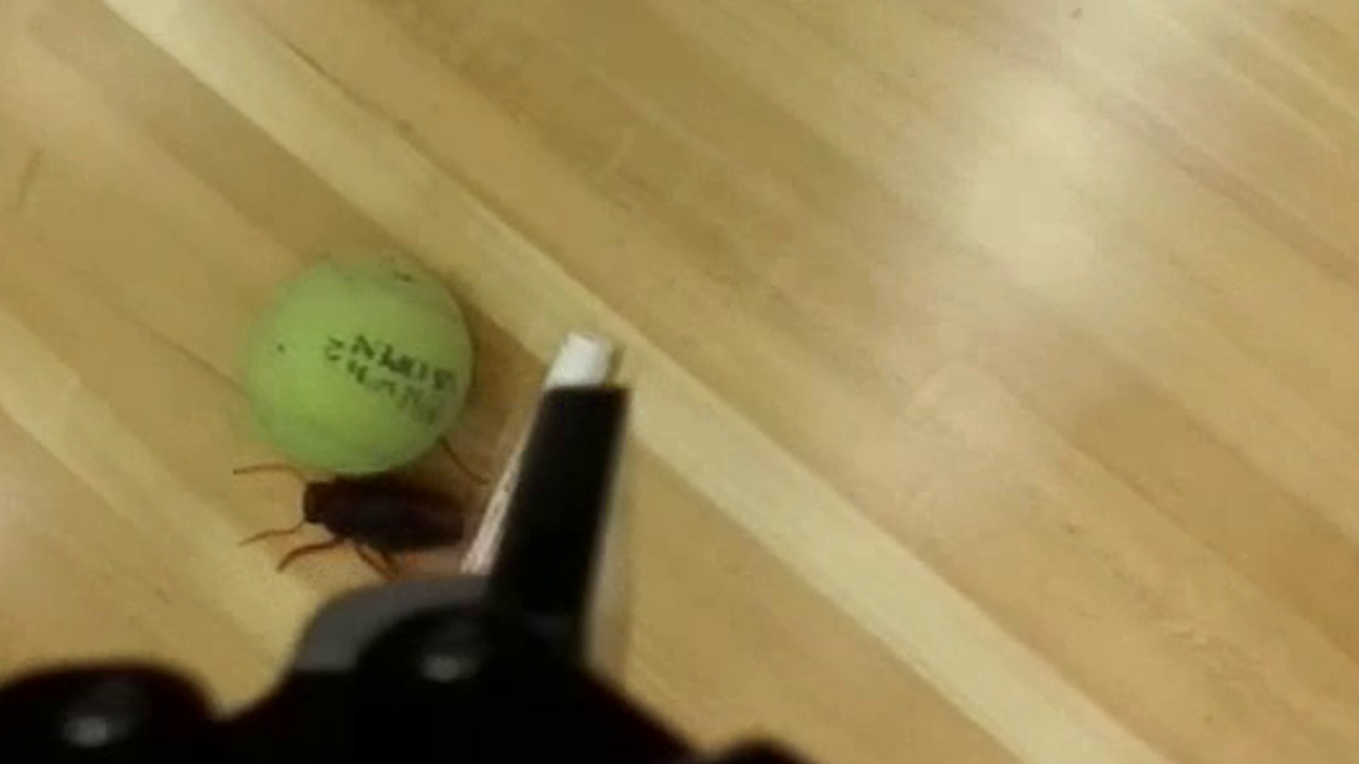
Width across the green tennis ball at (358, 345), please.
It's about 6.1 centimetres across.
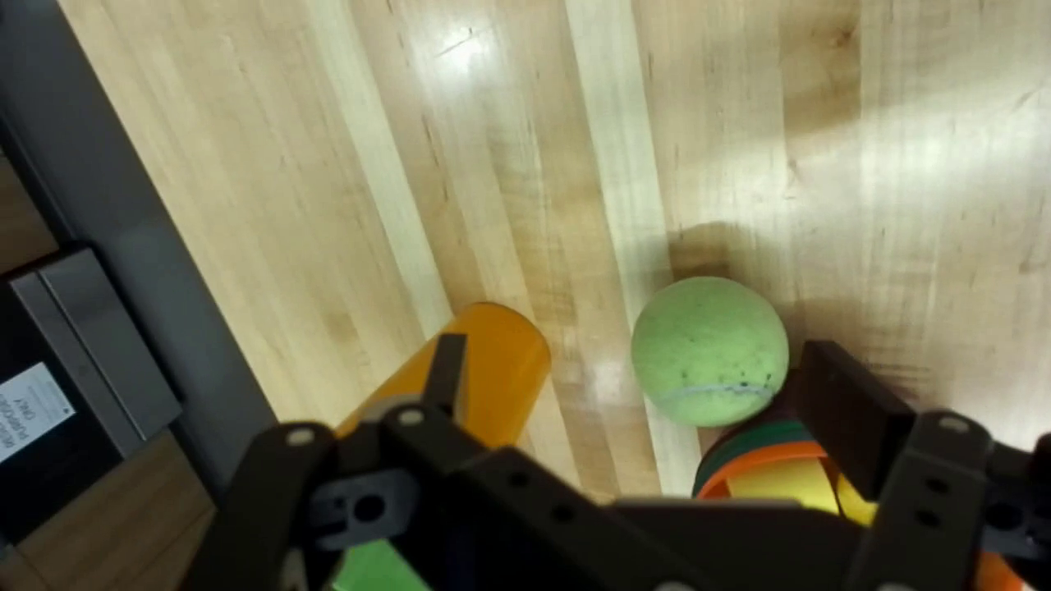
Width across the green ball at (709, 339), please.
It's about 6.2 centimetres across.
